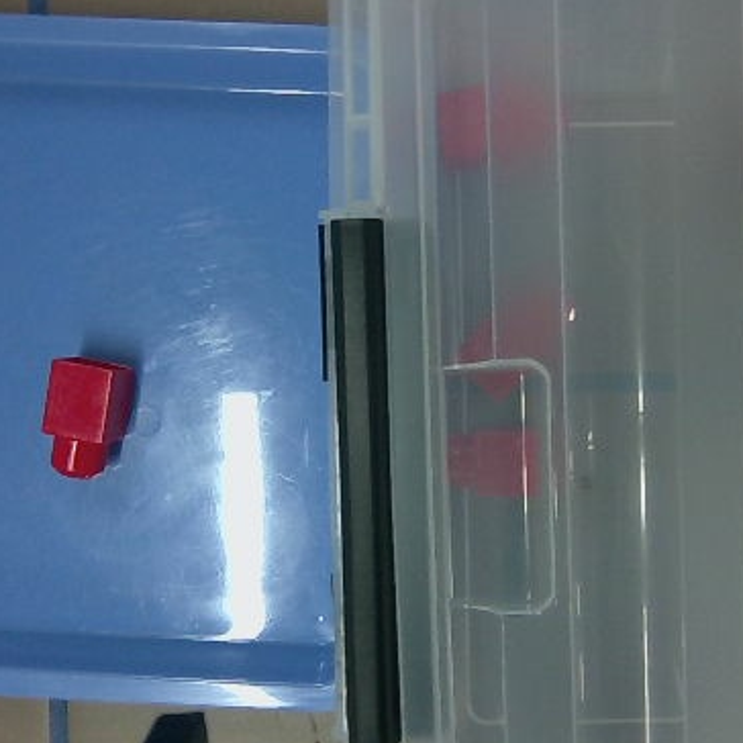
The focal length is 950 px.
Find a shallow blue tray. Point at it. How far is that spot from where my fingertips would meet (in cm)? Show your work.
Where the fingertips would meet: pixel (491, 729), depth ~ 16.0 cm
Shallow blue tray: pixel (96, 186), depth ~ 48.1 cm
Forward = object depth - fingertip depth = 48.1 - 16.0 = 32.1 cm
Right of the fingertips ~ -17.5 cm
Down from the fingertips ~ -16.1 cm
Total distance = sqrt(forward**2 + right**2 + down**2) = sqrt(32.1**2 + (-17.5)**2 + (-16.1)**2) = 39.9 cm
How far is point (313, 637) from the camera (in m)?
0.49
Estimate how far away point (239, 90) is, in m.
0.48
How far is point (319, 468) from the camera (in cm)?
48.6
